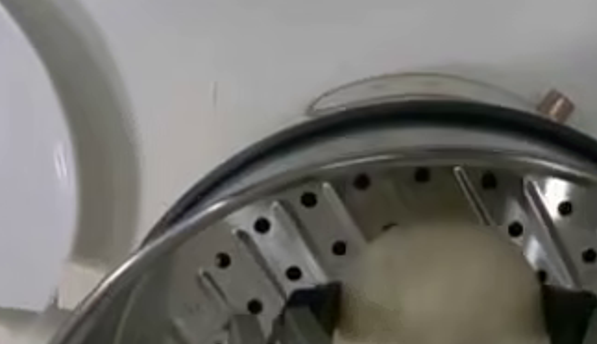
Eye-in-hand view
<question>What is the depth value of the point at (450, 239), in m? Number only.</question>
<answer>0.225</answer>
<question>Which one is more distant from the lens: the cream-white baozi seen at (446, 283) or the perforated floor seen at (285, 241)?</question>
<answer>perforated floor</answer>
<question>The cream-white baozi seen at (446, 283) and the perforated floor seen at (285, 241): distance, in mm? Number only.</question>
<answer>74</answer>
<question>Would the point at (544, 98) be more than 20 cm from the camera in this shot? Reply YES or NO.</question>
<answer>YES</answer>
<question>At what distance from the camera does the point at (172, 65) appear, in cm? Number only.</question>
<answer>39.5</answer>
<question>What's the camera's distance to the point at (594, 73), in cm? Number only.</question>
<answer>36.0</answer>
